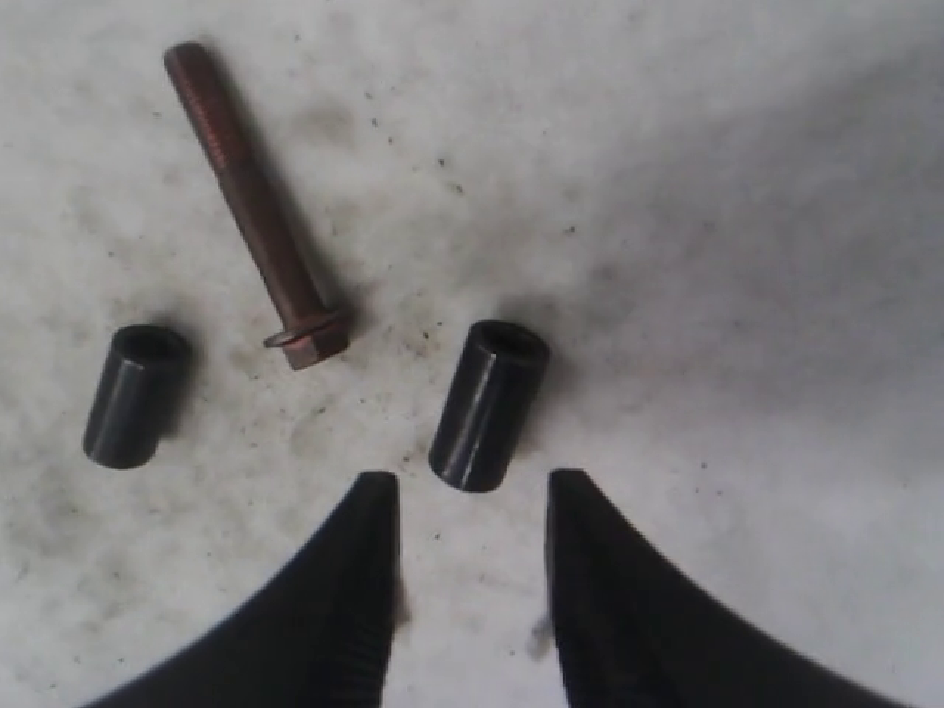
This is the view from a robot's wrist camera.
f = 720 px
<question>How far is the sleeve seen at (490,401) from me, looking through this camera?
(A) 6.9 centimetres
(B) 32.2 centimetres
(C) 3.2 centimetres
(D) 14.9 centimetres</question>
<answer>D</answer>
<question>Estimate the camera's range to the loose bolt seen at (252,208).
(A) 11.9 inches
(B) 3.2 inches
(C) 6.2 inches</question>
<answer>C</answer>
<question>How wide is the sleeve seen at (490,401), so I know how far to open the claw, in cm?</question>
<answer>1.7 centimetres.</answer>
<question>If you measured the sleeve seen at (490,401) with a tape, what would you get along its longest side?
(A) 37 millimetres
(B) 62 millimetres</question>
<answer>A</answer>
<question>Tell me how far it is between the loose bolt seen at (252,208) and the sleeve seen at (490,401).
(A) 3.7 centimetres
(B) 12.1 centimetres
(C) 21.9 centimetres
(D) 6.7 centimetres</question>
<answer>D</answer>
